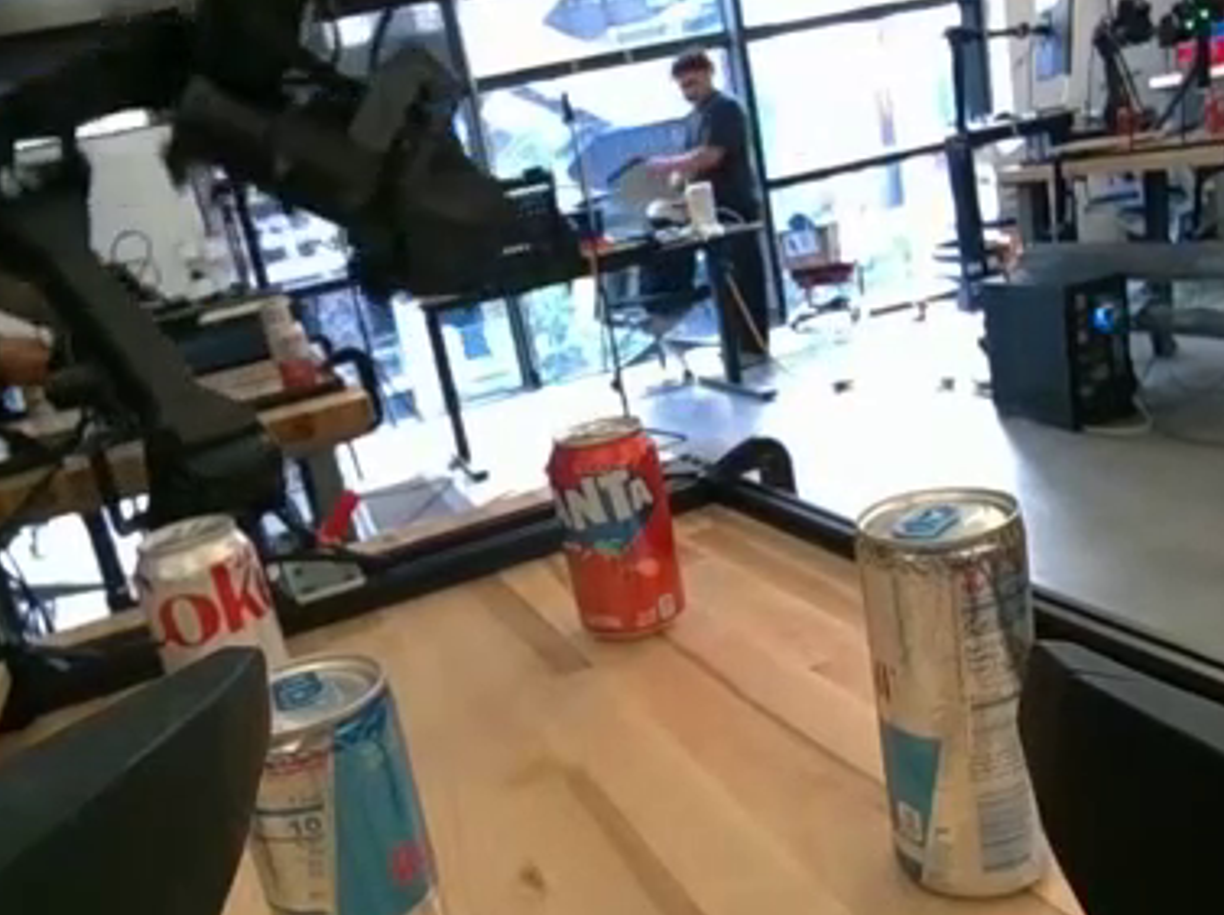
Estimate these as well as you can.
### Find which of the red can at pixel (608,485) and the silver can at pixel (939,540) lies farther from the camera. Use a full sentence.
Checking the red can at pixel (608,485) against the silver can at pixel (939,540), the farther from the camera turns out to be the red can.

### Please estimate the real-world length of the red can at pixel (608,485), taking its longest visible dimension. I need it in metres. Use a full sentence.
The real-world length of the red can at pixel (608,485) comes to approximately 0.126 metres.

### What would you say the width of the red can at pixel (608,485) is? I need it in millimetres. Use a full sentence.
The width across the red can at pixel (608,485) works out to 62 millimetres.

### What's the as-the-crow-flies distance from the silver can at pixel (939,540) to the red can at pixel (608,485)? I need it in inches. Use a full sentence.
Between the silver can at pixel (939,540) and the red can at pixel (608,485), the distance is 11.4 inches.

